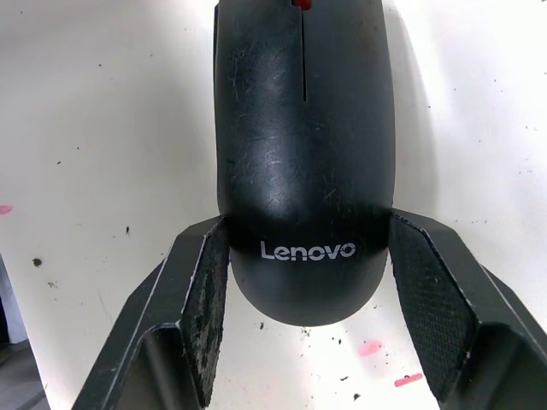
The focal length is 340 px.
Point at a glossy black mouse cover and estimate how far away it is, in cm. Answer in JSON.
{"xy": [304, 119], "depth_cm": 8.7}
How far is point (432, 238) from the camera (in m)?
0.073
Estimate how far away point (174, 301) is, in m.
0.060
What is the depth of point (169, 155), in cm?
12.3
